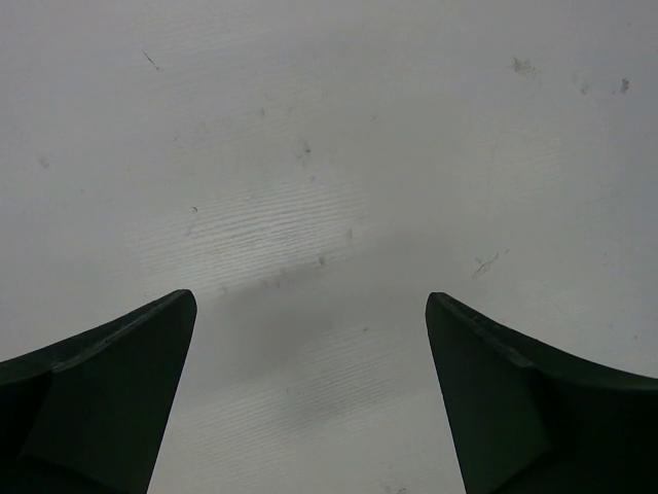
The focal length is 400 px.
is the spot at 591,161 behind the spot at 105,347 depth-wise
yep
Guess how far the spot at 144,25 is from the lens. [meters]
about 0.298 meters
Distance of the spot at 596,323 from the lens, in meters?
about 0.330 meters
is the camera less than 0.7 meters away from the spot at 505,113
yep
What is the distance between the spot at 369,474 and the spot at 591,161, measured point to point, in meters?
about 0.312 meters
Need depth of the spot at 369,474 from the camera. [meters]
about 0.308 meters
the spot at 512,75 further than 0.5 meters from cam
nope
